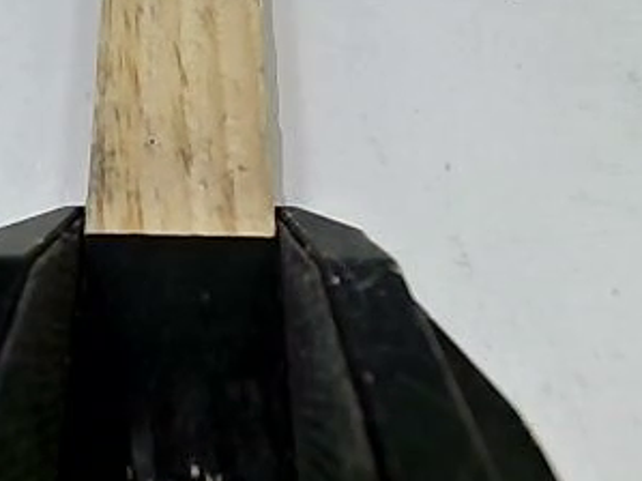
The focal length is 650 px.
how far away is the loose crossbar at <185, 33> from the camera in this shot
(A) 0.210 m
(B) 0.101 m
(B) 0.101 m
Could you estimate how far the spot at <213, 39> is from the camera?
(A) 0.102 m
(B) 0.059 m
(A) 0.102 m
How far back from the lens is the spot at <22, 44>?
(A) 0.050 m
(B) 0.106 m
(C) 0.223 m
(B) 0.106 m
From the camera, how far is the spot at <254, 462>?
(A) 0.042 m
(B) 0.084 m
(B) 0.084 m
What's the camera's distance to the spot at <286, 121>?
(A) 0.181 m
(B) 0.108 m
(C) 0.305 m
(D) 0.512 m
(B) 0.108 m
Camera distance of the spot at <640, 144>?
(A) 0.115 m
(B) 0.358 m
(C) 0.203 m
(A) 0.115 m
